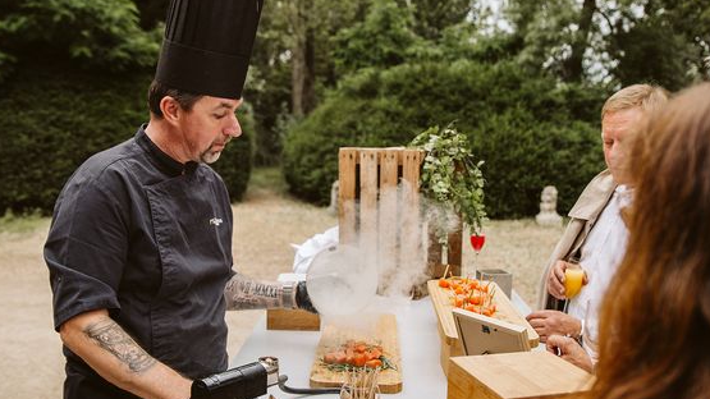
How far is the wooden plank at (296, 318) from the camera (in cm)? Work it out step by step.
Endpoints: (265, 319), (320, 321)
Actual size ≈ 24.1 cm
Apparent size = √((320 - 265)² + (321 - 319)²) = 55 px
Focal length ≈ 590 px
Distance = focal length × actual size / apparent size = 590 × 24.1 / 55 = 258.5 cm
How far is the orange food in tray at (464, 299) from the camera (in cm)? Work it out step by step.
Endpoints: (438, 285), (494, 297)
Actual size ≈ 25.1 cm
Apparent size = √((494 - 438)² + (297 - 285)²) = 57 px
Distance = focal length × actual size / apparent size = 590 × 25.1 / 57 = 259.8 cm
